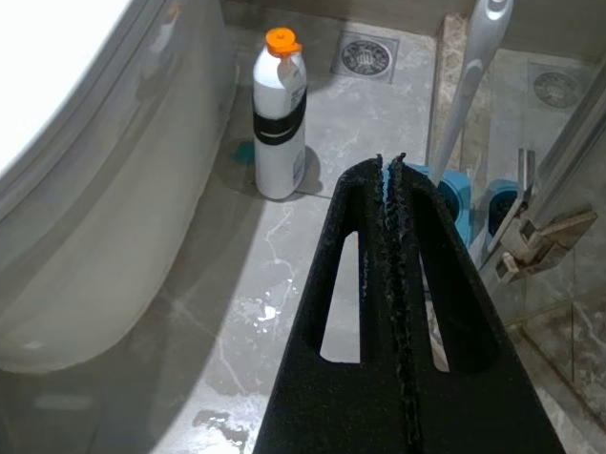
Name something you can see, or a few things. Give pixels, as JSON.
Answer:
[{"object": "black band", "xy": [280, 128]}]

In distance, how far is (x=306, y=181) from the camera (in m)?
0.810

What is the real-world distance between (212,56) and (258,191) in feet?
0.583

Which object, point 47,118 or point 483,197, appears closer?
point 47,118

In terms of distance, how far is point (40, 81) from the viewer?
0.350 meters

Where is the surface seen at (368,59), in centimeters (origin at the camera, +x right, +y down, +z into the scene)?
(10.0, -25.3, 92.0)

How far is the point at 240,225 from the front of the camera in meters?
0.781

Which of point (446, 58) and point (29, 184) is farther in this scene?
point (446, 58)

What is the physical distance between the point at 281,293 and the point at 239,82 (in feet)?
1.064

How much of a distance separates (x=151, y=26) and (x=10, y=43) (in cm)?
9.0

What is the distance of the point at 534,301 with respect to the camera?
24.18 inches

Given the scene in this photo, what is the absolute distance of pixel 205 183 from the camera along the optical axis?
2.662ft

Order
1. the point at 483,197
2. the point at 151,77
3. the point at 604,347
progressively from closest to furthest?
the point at 151,77 → the point at 483,197 → the point at 604,347

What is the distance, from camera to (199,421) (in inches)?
26.20

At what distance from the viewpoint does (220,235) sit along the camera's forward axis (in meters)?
0.774

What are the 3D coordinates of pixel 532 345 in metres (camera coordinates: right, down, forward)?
(0.260, 0.134, 0.687)

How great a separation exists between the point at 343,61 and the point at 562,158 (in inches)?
23.73

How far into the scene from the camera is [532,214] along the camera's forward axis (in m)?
0.411
